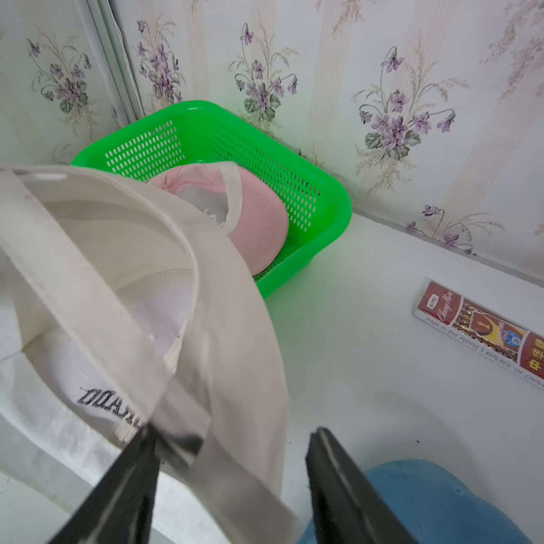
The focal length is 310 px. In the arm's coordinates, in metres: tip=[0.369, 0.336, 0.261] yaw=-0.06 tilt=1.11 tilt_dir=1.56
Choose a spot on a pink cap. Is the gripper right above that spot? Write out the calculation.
Pink cap: at (257, 216)
Spot straight below the gripper: (251, 495)
Offset right in the image ≈ 0.021 m
Offset up in the image ≈ 0.321 m
Image right, in the arm's axes = (cos(yaw), sin(yaw)) = (cos(-0.06), sin(-0.06)) = (0.998, -0.060)
Image up, in the arm's axes = (-sin(yaw), cos(yaw)) = (0.060, 0.998)
Move = offset right * image right + offset up * image up = 0.021 * (0.998, -0.060) + 0.321 * (0.060, 0.998) = (0.040, 0.319) m
New position = tip + move = (0.369, 0.336) + (0.040, 0.319) = (0.409, 0.655) m
Distance to move = sqrt(0.040^2 + 0.319^2) = 0.321 m
Lined up (within 0.02 m)? 0.321 >= 0.02, so no
